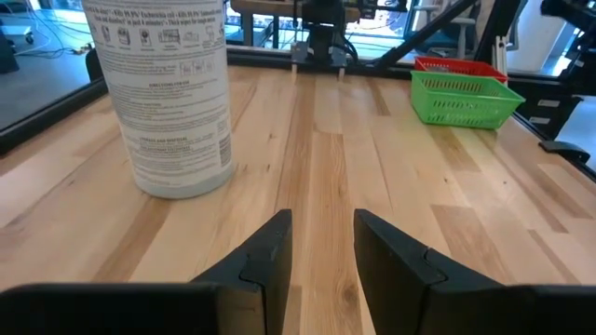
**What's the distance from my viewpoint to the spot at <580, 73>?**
about 66.9cm

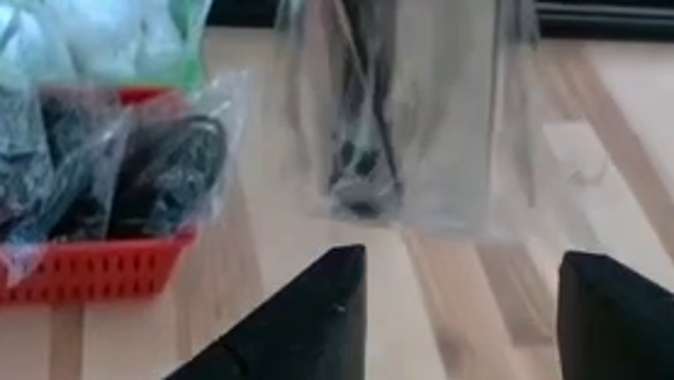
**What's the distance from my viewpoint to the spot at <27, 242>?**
about 34.9cm

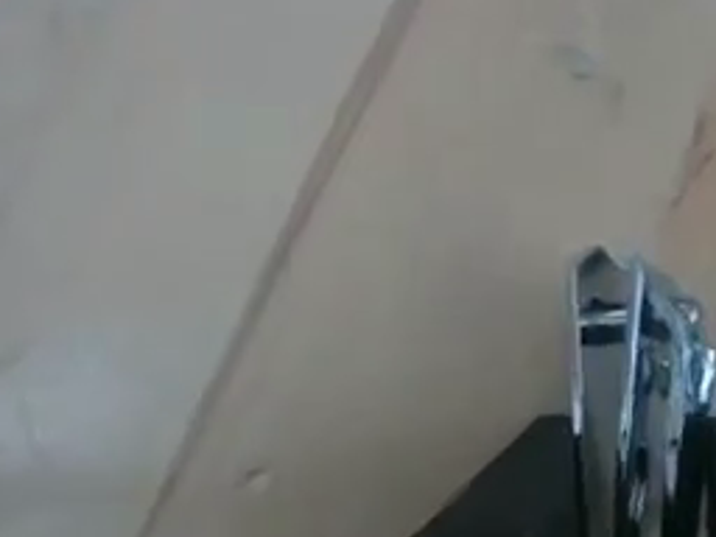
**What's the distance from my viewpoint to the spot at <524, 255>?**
about 8.5cm

